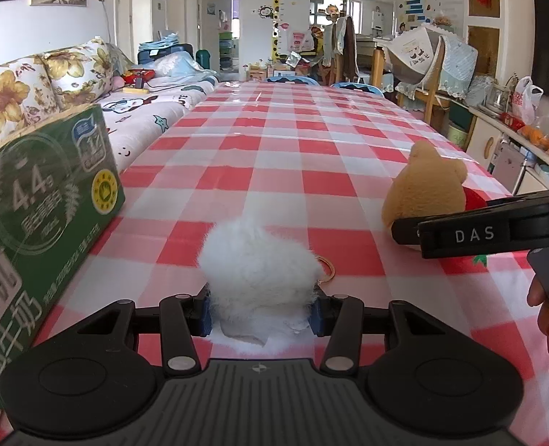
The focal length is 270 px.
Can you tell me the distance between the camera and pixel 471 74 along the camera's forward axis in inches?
50.31

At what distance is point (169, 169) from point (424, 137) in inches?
19.39

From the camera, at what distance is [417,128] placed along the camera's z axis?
538 millimetres

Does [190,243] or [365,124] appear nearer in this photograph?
[190,243]

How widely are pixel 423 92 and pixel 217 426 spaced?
206.6cm

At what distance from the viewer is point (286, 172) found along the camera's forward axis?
0.314 m

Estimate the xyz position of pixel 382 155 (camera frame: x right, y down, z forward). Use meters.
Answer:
(0.163, -0.101, 0.378)

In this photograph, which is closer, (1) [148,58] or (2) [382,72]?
(1) [148,58]

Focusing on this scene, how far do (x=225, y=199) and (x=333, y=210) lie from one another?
10.5cm

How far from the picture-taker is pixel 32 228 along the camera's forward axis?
0.127m

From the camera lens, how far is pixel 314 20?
3.519 meters

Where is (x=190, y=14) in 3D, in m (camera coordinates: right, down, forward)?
(-1.144, -2.926, 2.800)

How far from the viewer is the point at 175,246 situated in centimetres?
20.7

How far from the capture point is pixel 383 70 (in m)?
1.705

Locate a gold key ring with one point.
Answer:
(327, 269)

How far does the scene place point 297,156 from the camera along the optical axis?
0.354m

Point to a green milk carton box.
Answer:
[49, 210]

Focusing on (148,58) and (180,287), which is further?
(148,58)

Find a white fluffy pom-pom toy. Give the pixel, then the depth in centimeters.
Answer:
(259, 276), 11.8 centimeters

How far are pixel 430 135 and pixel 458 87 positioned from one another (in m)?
1.434

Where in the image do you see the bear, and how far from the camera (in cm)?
[426, 185], 19.4 cm
